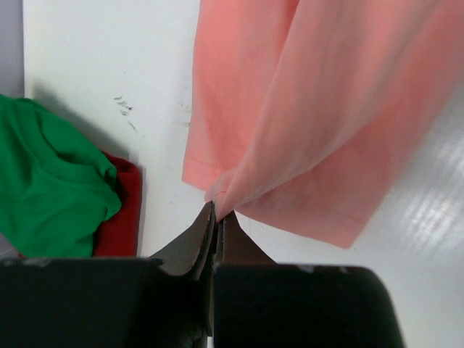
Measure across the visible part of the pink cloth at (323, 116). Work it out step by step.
Real size ≈ 17.3 cm
Opposite edges: (193, 104), (429, 126)
Size in pixels = √((429 − 193)² + (126 − 104)²) = 237 px
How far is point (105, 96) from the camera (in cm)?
30.2
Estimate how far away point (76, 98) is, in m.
0.323
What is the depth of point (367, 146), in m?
0.190
